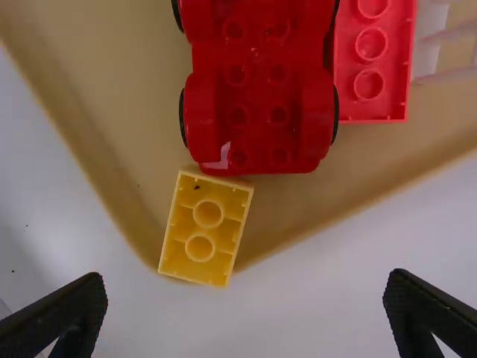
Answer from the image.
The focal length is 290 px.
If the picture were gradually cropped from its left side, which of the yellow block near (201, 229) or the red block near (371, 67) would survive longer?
the red block

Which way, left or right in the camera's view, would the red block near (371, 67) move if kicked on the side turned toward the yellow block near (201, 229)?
right

